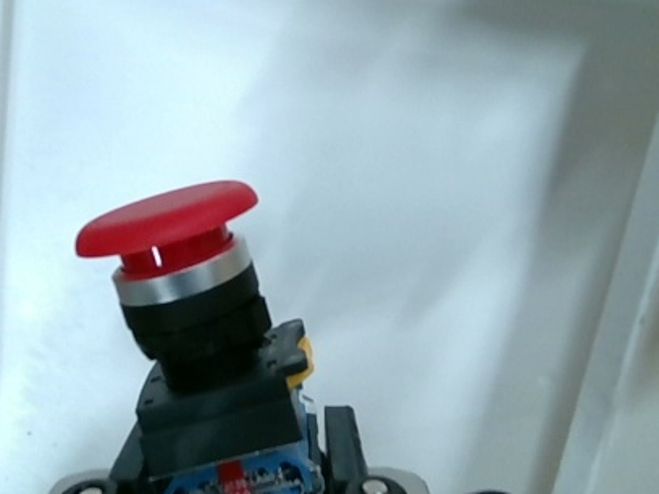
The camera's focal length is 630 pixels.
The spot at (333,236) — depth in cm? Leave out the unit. 22.7
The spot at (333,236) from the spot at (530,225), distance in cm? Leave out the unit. 7.4
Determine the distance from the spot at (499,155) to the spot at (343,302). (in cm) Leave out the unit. 7.8
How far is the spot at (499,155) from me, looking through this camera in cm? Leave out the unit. 22.8
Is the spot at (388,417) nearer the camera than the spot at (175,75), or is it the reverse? spot at (175,75)
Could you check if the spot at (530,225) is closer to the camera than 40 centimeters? yes
